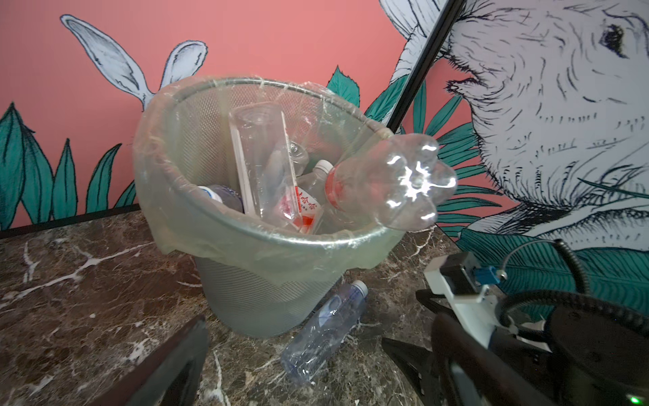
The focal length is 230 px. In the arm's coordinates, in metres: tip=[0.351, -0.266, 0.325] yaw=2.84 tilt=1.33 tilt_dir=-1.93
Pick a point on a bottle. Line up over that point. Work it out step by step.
Bottle: pixel (316, 343)
Going straight down, the gripper lands: below the image
Offset right in the image ≈ 0.083 m
Offset up in the image ≈ 0.097 m
Image right, in the arm's axes = (cos(yaw), sin(yaw)) = (cos(2.84), sin(2.84)) = (-0.955, 0.297)
Image up, in the arm's axes = (-sin(yaw), cos(yaw)) = (-0.297, -0.955)
Move = offset right * image right + offset up * image up = 0.083 * (-0.955, 0.297) + 0.097 * (-0.297, -0.955) = (-0.108, -0.068) m
Target = tip + move = (0.351, -0.266) + (-0.108, -0.068) = (0.243, -0.334) m
Distance to move = sqrt((-0.108)^2 + (-0.068)^2) = 0.128 m
Lined up before the move (within 0.02 m)? 0.128 >= 0.02, so no
